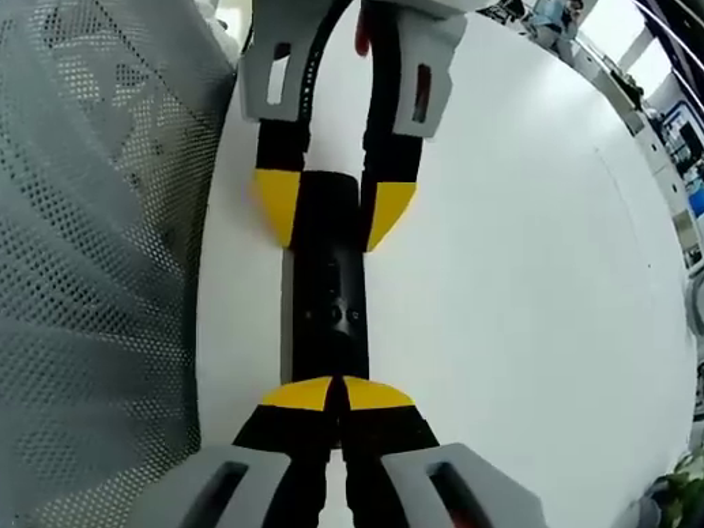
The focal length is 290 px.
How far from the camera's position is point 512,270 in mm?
190

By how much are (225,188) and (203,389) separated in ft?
0.379

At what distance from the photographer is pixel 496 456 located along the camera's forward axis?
141 mm

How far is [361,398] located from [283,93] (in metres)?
0.113

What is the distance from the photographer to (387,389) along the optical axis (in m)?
0.090

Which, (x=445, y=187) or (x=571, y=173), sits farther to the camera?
(x=571, y=173)

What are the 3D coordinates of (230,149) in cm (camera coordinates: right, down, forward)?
(-7.8, -7.4, 16.0)

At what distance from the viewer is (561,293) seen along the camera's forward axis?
19.6 centimetres

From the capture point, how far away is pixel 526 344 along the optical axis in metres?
0.172

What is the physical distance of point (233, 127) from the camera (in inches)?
6.54

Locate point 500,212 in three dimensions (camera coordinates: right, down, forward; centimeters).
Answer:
(12.1, -4.0, 20.6)

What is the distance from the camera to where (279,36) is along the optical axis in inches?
3.06

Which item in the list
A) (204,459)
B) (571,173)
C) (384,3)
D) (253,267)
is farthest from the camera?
(571,173)

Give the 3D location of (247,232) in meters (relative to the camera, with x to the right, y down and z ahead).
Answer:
(-0.058, -0.017, 0.148)

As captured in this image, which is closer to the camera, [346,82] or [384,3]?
[384,3]

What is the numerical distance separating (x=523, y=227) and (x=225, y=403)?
0.247 meters

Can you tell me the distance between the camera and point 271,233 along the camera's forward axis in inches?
5.91

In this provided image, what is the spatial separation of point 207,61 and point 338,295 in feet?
0.632

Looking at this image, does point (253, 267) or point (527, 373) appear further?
point (527, 373)

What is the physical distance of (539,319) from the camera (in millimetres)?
182

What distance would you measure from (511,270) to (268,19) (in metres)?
0.213

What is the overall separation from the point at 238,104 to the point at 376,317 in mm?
177

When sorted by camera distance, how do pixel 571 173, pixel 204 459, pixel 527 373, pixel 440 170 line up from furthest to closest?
1. pixel 571 173
2. pixel 440 170
3. pixel 527 373
4. pixel 204 459
